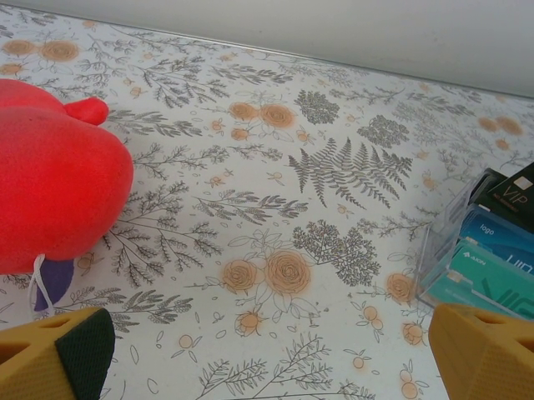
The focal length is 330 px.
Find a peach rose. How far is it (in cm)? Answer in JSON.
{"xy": [288, 272], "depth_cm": 28.3}
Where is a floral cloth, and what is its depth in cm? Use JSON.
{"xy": [251, 272], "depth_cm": 27.6}
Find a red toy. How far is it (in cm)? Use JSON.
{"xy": [68, 171], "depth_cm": 19.0}
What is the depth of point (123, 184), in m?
0.22
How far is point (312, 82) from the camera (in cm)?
44.1
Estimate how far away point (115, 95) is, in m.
0.36
